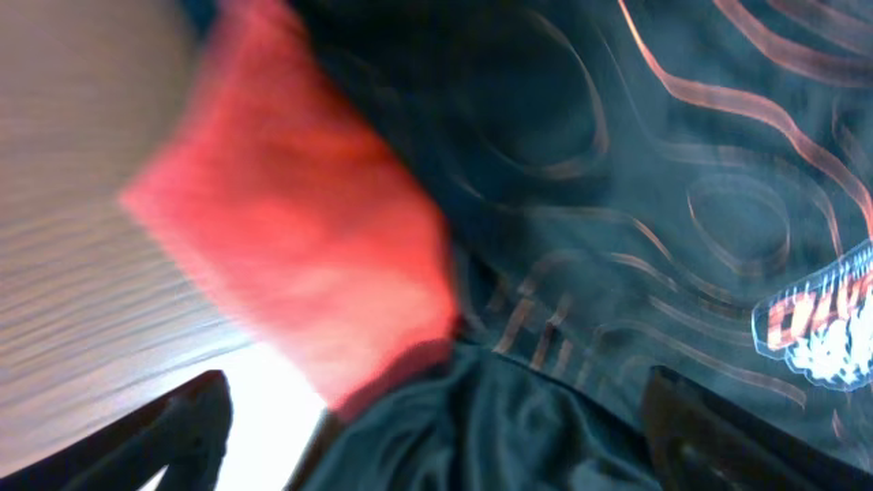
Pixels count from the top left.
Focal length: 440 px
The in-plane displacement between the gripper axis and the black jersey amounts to 10.0 cm right and 0.5 cm up.
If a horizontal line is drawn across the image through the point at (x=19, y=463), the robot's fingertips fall above it.
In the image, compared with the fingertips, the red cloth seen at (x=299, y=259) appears higher.
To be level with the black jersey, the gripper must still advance 11.6 cm.
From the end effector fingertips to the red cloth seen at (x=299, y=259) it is 9.2 cm.
